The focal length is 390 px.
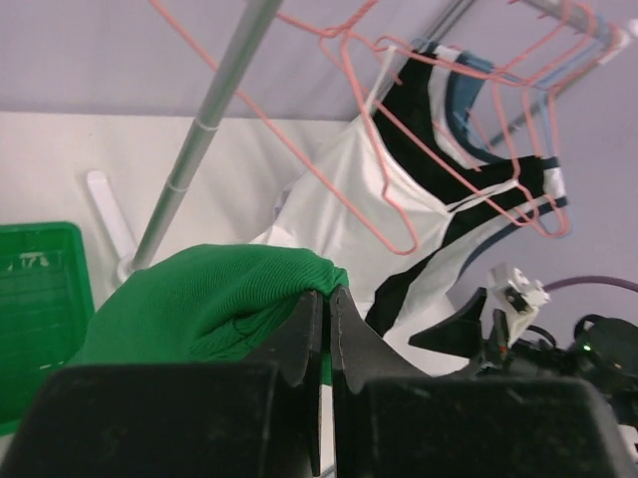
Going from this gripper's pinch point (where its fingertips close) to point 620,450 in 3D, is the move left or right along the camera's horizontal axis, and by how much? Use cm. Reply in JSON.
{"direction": "right", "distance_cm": 2.2}

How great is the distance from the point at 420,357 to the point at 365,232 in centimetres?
34.0

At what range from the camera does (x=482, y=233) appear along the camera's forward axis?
0.62 metres

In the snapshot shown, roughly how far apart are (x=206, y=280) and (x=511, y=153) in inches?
33.48

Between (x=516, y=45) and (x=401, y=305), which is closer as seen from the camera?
(x=401, y=305)

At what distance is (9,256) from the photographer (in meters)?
0.52

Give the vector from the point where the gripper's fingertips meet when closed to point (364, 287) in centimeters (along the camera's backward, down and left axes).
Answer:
(-51.0, 6.1, -6.7)

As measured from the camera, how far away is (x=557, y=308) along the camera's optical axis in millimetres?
813

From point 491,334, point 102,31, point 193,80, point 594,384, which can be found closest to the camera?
point 594,384

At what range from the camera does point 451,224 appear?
0.62m

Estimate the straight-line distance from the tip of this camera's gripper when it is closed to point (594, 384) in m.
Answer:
0.35

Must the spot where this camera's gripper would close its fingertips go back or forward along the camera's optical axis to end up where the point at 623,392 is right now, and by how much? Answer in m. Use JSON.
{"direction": "forward", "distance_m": 0.228}

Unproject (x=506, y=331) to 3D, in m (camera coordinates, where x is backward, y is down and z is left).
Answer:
(-0.405, 0.096, -0.191)

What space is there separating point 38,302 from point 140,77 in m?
0.41

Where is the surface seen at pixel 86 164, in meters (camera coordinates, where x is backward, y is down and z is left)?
(-0.638, -0.124, 0.394)

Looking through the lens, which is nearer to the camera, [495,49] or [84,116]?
[84,116]

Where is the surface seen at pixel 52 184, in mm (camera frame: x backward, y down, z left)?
(-595, -85, 420)

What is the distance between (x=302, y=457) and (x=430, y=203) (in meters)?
0.56

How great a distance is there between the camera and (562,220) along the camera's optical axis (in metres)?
0.57

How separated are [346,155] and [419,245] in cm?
18.4

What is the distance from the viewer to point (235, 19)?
661mm

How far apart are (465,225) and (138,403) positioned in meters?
0.63

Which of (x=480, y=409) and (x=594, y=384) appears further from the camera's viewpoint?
(x=594, y=384)

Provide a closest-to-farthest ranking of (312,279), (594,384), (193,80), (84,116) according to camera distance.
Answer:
(312,279)
(594,384)
(84,116)
(193,80)

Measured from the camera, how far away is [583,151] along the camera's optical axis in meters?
0.72

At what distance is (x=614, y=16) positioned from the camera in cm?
65.9

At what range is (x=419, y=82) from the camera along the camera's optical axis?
1.886ft
